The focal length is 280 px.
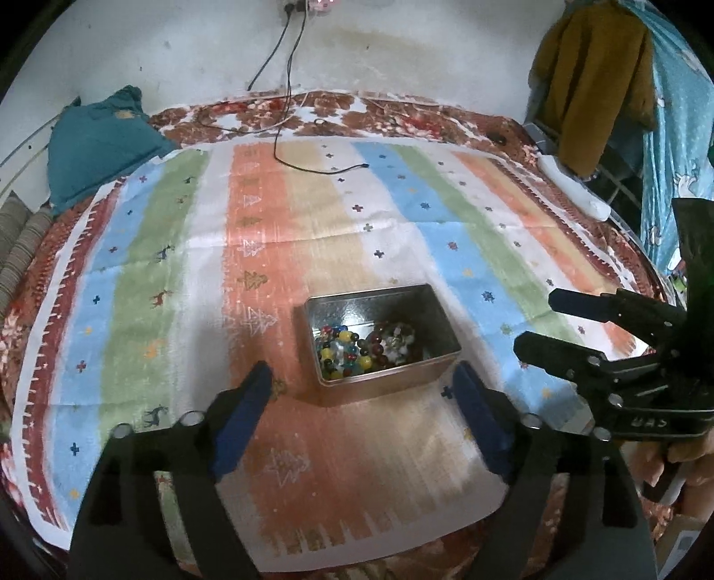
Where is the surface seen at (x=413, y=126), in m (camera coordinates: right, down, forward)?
(0.185, -0.602, 0.837)

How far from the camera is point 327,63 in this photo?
0.736 m

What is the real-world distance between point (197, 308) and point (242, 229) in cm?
15.5

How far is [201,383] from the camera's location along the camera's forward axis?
23.9 cm

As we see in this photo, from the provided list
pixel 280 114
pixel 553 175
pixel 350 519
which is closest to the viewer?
pixel 350 519

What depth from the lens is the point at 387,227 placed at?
453 millimetres

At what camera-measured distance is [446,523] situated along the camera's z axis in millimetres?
179

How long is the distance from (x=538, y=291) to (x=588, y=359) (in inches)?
15.90

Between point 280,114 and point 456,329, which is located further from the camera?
point 280,114

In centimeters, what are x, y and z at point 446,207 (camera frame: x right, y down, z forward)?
(17.7, -18.1, 53.3)

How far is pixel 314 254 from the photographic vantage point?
392mm

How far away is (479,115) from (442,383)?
1.246 metres

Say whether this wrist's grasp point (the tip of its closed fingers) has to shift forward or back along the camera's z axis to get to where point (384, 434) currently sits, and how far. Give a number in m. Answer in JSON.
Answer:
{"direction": "forward", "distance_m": 0.115}

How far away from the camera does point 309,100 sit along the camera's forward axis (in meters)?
0.781

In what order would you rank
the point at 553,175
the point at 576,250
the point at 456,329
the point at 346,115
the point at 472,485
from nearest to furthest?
the point at 472,485 → the point at 456,329 → the point at 576,250 → the point at 346,115 → the point at 553,175

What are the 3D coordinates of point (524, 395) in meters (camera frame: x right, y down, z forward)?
(0.207, 0.129, 0.289)

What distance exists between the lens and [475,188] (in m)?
0.639

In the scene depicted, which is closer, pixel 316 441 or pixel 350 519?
pixel 350 519

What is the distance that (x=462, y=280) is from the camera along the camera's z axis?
40.7cm

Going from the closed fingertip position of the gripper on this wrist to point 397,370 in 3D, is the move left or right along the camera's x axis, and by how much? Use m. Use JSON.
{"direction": "right", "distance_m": 0.032}

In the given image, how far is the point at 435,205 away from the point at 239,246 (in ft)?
1.252

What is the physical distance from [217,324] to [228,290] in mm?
52

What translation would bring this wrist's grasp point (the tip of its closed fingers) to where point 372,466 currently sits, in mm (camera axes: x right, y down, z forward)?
(11, 126, 90)

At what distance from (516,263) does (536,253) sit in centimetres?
9.7

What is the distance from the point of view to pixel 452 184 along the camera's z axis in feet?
2.050

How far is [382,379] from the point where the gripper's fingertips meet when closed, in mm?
114

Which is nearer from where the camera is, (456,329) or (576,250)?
(456,329)
